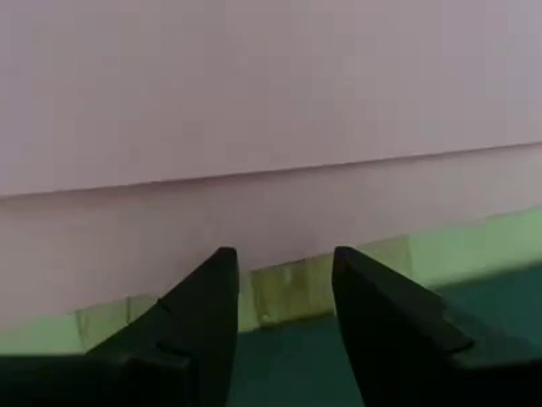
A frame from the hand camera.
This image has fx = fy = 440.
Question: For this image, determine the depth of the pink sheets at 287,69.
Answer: 11.2 cm

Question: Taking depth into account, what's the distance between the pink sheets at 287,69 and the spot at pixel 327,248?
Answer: 4.8 cm

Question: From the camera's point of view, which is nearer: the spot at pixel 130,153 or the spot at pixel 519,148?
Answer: the spot at pixel 130,153

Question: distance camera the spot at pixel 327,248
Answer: 11.7 cm

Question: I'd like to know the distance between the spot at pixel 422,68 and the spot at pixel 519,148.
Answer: 3.7 cm

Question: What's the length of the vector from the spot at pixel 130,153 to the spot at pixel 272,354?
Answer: 6.3 cm

